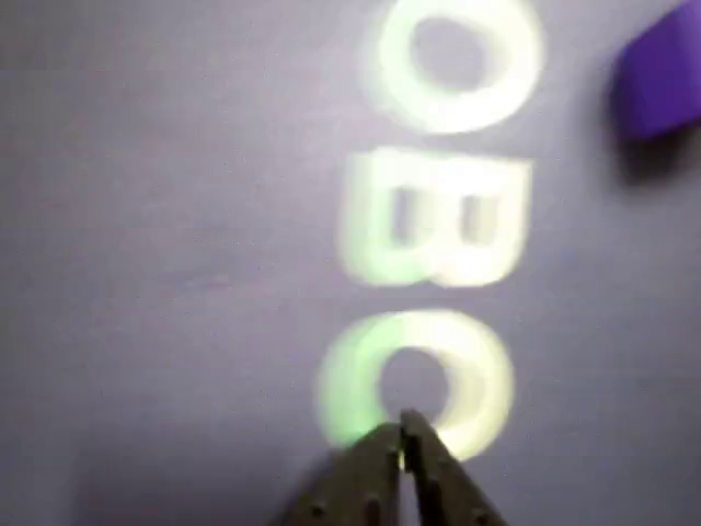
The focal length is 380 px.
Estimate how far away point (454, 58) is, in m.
0.116
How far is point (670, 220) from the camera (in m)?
0.127
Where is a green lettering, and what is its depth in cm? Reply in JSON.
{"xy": [439, 236], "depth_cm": 11.5}
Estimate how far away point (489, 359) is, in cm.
11.7
